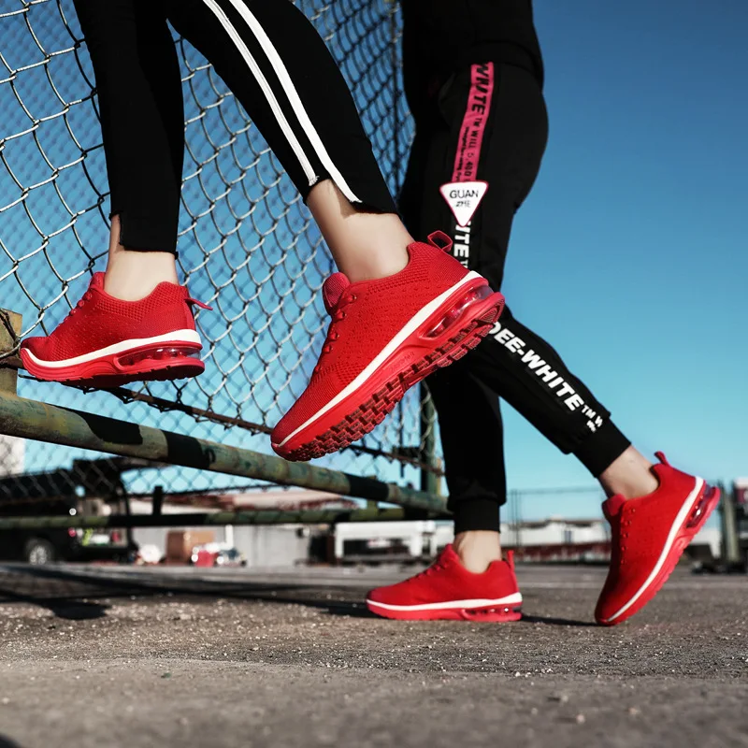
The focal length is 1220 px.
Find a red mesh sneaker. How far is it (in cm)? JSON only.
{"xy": [384, 347], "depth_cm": 113.7}
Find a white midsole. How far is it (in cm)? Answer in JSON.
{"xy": [385, 352], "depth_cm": 113.7}
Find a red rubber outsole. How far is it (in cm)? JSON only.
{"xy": [398, 387], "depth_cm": 115.6}
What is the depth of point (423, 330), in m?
1.139
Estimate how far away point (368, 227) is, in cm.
115.4
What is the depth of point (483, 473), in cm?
160.7
